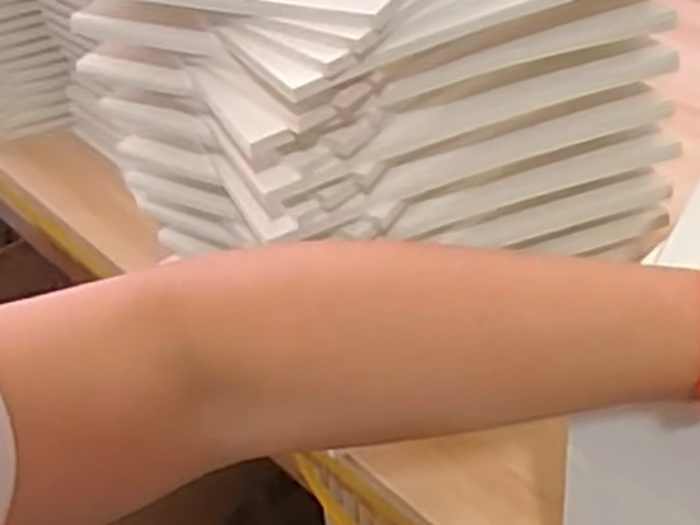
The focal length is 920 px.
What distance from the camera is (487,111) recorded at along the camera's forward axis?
1.620 ft

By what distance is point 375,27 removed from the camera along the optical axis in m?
0.409

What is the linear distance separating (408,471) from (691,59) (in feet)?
1.903

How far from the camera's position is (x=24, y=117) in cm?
92.4

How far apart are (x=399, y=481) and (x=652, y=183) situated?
0.790 ft

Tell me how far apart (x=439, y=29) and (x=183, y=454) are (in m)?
0.227

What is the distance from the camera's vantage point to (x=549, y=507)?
0.515m

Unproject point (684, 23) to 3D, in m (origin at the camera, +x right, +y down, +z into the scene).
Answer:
(0.379, -0.269, 0.994)

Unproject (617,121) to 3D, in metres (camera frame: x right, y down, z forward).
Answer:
(0.159, -0.083, 0.526)

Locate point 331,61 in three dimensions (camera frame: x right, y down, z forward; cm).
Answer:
(-0.6, -9.0, 40.9)

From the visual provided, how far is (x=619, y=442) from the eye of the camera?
37.6 cm

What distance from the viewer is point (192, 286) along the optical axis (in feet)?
1.088

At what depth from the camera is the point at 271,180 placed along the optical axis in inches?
17.93

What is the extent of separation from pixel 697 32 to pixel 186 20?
2.257 ft

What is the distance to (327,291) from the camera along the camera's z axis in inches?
12.60

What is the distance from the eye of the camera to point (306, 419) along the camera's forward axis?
33.3cm

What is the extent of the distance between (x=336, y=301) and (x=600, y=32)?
26.2 centimetres

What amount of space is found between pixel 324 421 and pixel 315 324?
0.039 metres
